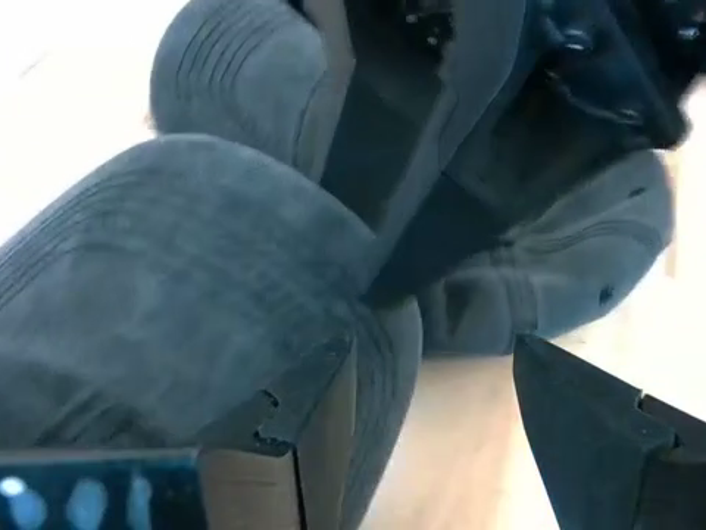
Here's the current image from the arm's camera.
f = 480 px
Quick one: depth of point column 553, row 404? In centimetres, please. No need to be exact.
It's 8 cm away.
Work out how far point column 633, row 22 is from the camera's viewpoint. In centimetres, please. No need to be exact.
It's about 7 cm away.
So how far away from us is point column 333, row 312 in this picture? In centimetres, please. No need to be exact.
About 13 cm.
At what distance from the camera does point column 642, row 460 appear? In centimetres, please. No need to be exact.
Its depth is about 6 cm.
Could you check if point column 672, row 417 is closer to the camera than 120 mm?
yes
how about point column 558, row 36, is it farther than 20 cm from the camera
no
